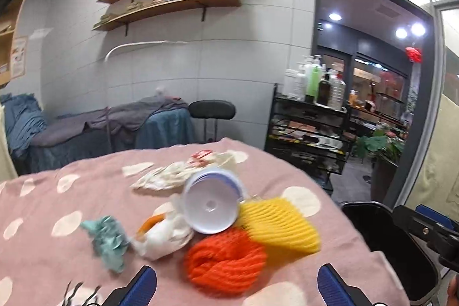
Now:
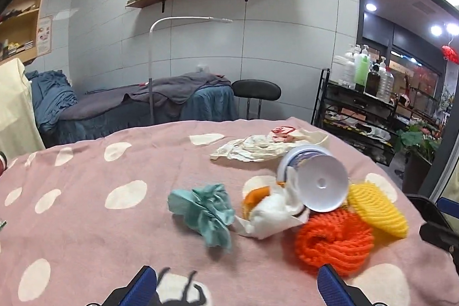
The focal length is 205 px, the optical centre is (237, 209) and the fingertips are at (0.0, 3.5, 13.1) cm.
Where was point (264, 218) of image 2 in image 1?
[148, 242]
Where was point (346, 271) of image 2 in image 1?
[235, 290]
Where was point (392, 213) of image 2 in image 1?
[297, 227]
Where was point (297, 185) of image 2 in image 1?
[185, 210]
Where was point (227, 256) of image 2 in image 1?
[124, 274]
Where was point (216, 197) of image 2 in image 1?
[107, 226]
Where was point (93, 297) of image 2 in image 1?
[37, 305]
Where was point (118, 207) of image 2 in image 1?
[60, 234]
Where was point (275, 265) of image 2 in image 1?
[168, 283]
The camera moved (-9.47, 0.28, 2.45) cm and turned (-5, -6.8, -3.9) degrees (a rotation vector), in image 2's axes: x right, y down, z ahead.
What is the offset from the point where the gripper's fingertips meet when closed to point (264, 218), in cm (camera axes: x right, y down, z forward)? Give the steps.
Match in image 1: (148, 242)
Lens distortion: too large to triangulate
Depth ≈ 18.9 cm
Right of the camera = (x - centre x) * depth / focal length = (264 - 237) * 18.9 / 205 = 2.5 cm
Down from the camera = (y - centre y) * depth / focal length = (218 - 209) * 18.9 / 205 = 0.8 cm
Offset = (right, down, depth) - fingertips = (2.5, 0.8, 18.9) - (0.0, 3.5, 13.1) = (2.5, -2.7, 5.8) cm
Between the fingers? no
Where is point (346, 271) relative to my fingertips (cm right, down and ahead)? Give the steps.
Match in image 1: (235, 290)
Lens distortion: too large to triangulate
Depth ≈ 17.7 cm
Right of the camera ≈ 10.9 cm
Down from the camera ≈ 6.3 cm
Offset = (right, down, depth) - fingertips = (10.9, 6.3, 17.7) - (0.0, 3.5, 13.1) = (10.9, 2.8, 4.6) cm
Between the fingers? no
